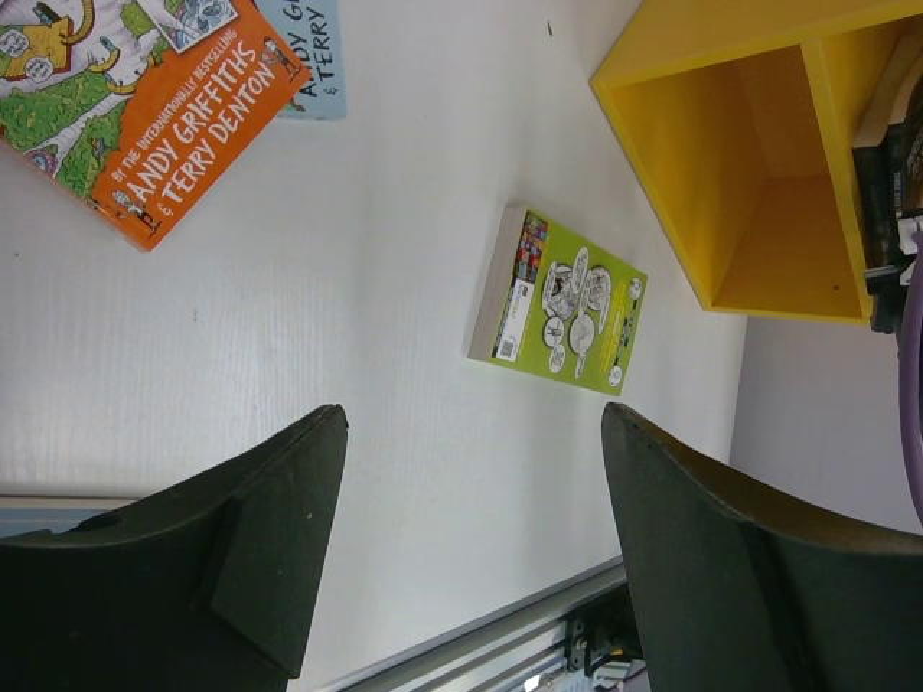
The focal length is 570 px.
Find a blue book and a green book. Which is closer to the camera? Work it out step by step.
Blue book: pixel (306, 22), depth: about 32.6 cm
Green book: pixel (558, 313), depth: about 49.8 cm
Depths: 32.6 < 49.8
Closer: blue book
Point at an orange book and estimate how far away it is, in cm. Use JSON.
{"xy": [133, 100], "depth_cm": 25.5}
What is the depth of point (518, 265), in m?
0.46
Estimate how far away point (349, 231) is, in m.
0.38
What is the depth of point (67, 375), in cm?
28.6
